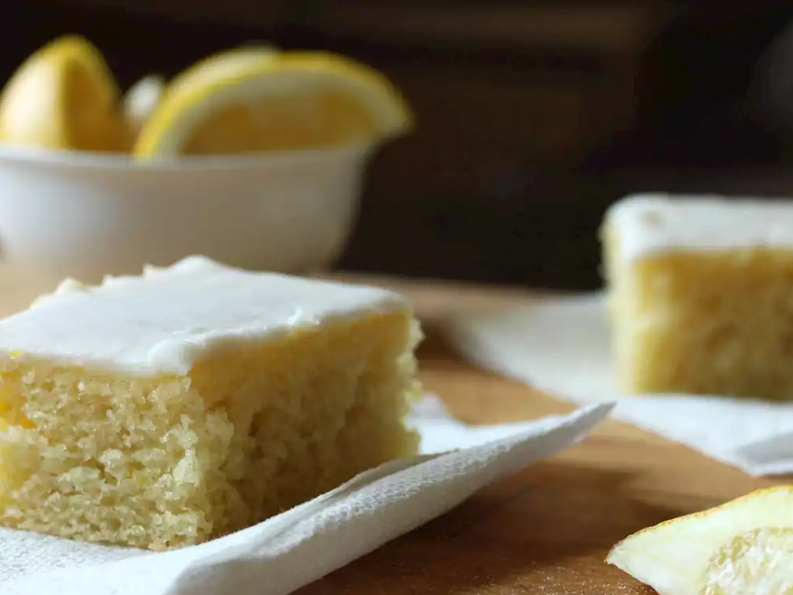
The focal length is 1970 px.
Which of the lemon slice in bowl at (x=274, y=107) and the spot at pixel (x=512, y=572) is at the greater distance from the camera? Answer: the lemon slice in bowl at (x=274, y=107)
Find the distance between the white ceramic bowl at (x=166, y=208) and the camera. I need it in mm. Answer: 513mm
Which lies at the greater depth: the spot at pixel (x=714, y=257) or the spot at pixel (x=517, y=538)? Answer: the spot at pixel (x=714, y=257)
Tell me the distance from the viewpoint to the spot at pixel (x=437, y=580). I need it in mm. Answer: 380mm
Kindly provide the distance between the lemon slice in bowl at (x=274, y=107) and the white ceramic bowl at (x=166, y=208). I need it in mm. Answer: 39mm
